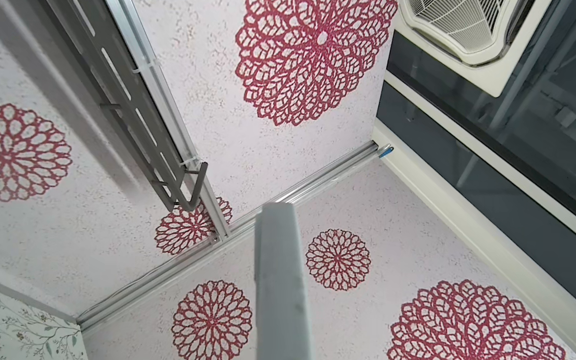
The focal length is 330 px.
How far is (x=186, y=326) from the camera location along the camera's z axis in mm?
797

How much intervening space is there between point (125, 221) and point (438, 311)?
74.6cm

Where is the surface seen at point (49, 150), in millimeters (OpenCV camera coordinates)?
(-382, -42, 529)

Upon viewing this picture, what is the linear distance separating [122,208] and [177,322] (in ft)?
1.039

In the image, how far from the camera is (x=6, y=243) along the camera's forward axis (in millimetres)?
578

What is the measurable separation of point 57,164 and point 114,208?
14.7 cm

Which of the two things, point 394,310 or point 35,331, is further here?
point 394,310

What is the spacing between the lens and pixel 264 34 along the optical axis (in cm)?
60.6

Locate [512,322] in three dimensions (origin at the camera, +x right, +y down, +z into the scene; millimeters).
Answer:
(518, 311, 743)

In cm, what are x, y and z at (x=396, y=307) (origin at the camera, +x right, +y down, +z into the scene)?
(26.3, 29.4, 78.1)

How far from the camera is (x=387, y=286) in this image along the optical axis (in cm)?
81.2

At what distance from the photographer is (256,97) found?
683 mm

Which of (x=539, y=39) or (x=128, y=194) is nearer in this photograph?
(x=128, y=194)

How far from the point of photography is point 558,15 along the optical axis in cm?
153.9

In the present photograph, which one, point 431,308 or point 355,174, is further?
point 355,174

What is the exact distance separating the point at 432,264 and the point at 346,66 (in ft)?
1.655

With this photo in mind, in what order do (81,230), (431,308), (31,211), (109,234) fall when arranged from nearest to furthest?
(31,211), (81,230), (109,234), (431,308)

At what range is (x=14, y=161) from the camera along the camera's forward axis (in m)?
0.508

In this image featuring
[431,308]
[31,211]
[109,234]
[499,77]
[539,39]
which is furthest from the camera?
[499,77]

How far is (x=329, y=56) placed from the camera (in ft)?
2.361

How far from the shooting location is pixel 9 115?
469 millimetres

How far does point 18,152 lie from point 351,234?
73.1cm

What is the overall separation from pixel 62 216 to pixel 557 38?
7.006 feet
